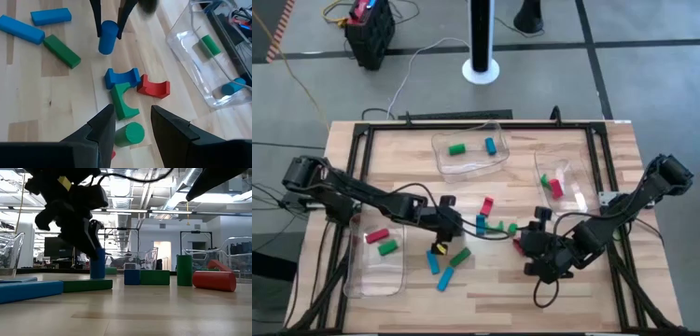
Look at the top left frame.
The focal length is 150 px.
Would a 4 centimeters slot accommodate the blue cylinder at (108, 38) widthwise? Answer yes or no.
yes
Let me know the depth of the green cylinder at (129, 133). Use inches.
Close to 8.2 inches.
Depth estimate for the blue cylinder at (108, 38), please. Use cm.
The depth is 26.6 centimeters.
